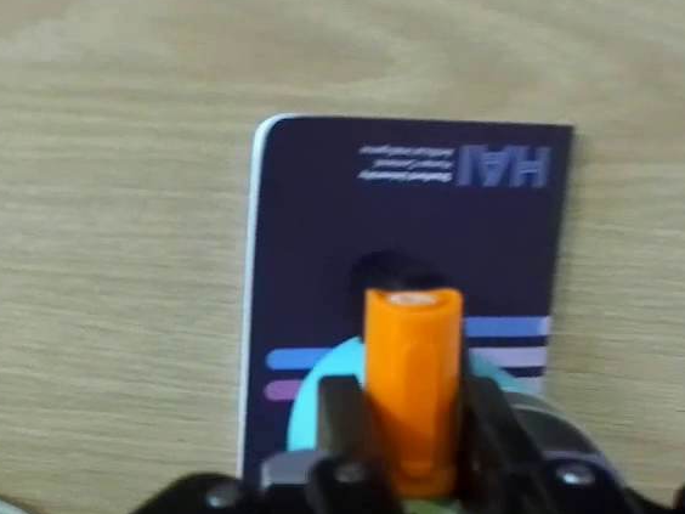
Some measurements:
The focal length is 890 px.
### What's the camera depth reading for point x=459, y=248 (centimeters)? A rough figure will do.
38

### How far away from the viewer does point x=496, y=143 sit (centimeters)? A rough figure will do.
38

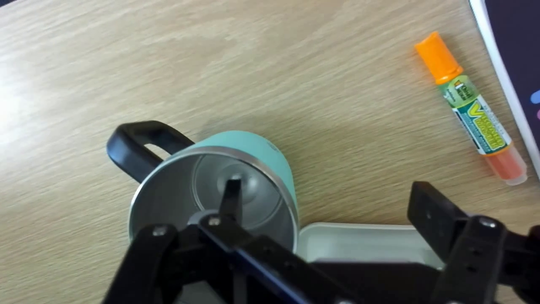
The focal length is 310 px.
### What's the camera depth reading for point x=54, y=179 (centimeters)? A rough figure will do.
27

### How far away from the viewer does point x=460, y=104 sit (centimeters)? A rough figure will do.
23

